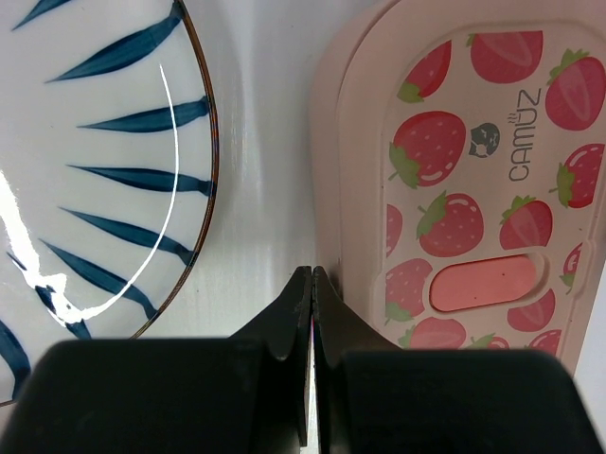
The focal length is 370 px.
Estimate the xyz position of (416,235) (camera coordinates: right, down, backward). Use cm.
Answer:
(3.5, 0.2, -11.8)

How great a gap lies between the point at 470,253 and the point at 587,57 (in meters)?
0.07

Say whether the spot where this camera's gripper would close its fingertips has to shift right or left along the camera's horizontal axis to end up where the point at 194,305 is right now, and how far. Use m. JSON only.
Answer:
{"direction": "left", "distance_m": 0.052}

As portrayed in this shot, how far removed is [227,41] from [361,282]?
0.10 meters

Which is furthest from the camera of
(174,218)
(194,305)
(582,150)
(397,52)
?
(194,305)

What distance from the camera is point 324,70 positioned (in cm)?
13.5

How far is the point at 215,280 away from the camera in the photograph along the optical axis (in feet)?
0.54

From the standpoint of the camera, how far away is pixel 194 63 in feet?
0.41

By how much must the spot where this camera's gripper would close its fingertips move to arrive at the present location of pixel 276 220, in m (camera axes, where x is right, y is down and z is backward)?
(-0.015, -0.022, -0.012)

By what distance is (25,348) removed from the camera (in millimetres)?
146

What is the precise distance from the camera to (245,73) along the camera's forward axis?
0.14m

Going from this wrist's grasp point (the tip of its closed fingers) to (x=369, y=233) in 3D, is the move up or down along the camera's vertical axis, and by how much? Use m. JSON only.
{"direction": "up", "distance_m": 0.017}

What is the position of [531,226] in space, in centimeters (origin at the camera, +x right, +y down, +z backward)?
(7.6, 0.0, -12.5)

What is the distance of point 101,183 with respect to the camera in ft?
0.43

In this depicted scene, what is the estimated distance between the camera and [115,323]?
15.0 centimetres

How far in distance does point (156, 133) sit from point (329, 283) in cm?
8.0

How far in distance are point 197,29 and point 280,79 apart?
33 mm

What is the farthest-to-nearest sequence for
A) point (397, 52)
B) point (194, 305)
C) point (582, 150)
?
point (194, 305) > point (582, 150) > point (397, 52)

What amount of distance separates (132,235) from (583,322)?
182mm

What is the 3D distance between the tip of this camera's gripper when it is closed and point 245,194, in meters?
0.04

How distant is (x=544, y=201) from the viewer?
4.82 inches

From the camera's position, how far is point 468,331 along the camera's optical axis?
13.8 cm

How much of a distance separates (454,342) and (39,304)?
16.0 centimetres

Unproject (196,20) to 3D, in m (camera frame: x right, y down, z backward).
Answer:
(-0.038, -0.071, -0.126)

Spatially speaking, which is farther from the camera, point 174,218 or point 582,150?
point 174,218

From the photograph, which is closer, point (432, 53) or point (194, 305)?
point (432, 53)

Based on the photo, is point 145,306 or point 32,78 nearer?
point 32,78
